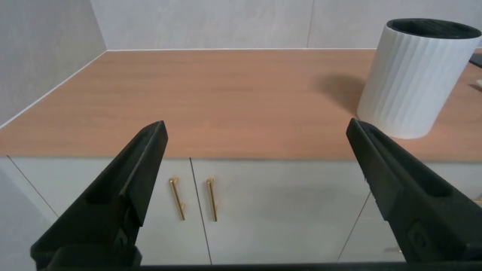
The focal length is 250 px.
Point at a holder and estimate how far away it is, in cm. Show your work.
Position in the image: (414, 75)
Edges: (376, 50), (450, 92)
Apparent span = sqrt((450 - 376)^2 + (92 - 50)^2) = 85 px
Physical span: about 14.8 cm
Depth = focal length * physical span / apparent span = 250 * 14.8 / 85 = 43.5 cm
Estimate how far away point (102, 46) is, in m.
0.94
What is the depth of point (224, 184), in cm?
53.7
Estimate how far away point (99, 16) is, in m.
0.89
